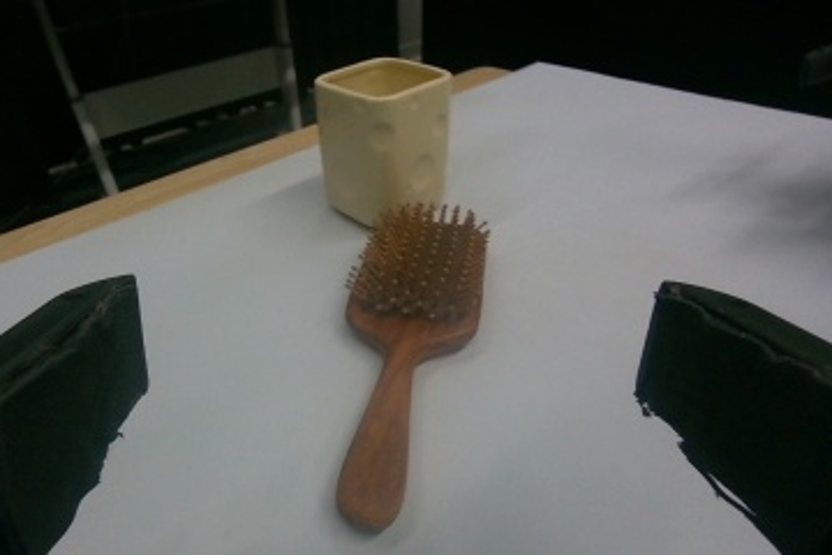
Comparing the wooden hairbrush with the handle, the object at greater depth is the wooden hairbrush.
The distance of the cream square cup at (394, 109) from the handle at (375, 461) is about 0.23 meters.
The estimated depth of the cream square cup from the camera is 0.34 meters.
